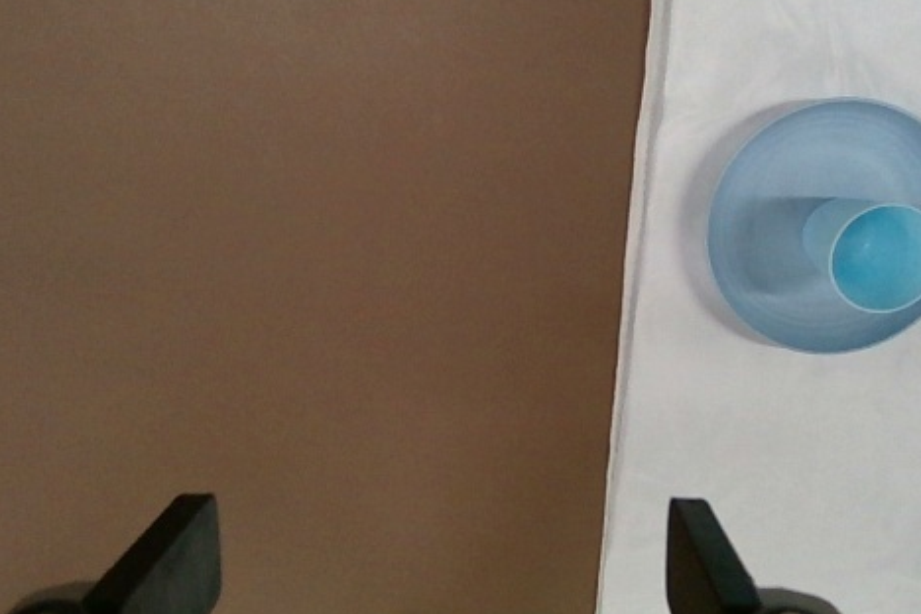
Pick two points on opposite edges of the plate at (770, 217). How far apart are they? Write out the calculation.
Actual span ~ 20.3 cm
Edges: (753, 330), (920, 121)
Span in the image = sqrt((920 - 753)**2 + (330 - 121)**2) = 268 px
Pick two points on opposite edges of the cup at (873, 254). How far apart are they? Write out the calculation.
Actual span ~ 8.1 cm
Edges: (873, 203), (873, 311)
Span in the image = 311 - 203 = 108 px
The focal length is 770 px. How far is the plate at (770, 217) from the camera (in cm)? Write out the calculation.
Depth = focal length * actual span / span in the image = 770 * 20.3 / 268 = 58.3 cm
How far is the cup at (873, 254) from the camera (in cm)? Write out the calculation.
Depth = focal length * actual span / span in the image = 770 * 8.1 / 108 = 57.8 cm
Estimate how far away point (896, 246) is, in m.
0.560
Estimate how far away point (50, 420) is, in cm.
67.9
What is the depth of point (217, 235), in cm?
63.5
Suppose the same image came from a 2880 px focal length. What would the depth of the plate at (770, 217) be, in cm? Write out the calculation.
Depth = focal length * actual span / span in the image = 2880 * 20.3 / 268 = 218.1 cm
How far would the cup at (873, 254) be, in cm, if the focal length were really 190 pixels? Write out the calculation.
Depth = focal length * actual span / span in the image = 190 * 8.1 / 108 = 14.2 cm
